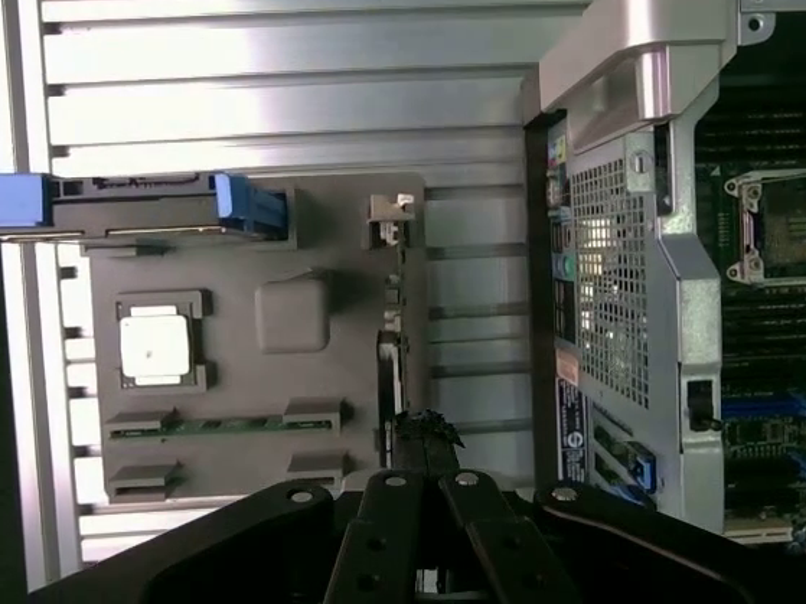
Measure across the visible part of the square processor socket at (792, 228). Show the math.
Real size ≈ 7.4 cm
Opposite edges: (792, 170), (792, 284)
Apparent size = 284 - 170 = 114 px
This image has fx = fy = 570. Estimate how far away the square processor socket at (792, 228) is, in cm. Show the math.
Depth = focal length · real size / apparent size = 570 · 7.4 / 114 = 37.0 cm
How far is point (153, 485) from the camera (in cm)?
35.0
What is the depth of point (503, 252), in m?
0.38
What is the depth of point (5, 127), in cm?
36.9
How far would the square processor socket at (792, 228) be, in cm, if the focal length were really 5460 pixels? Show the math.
Depth = focal length · real size / apparent size = 5460 · 7.4 / 114 = 354.4 cm
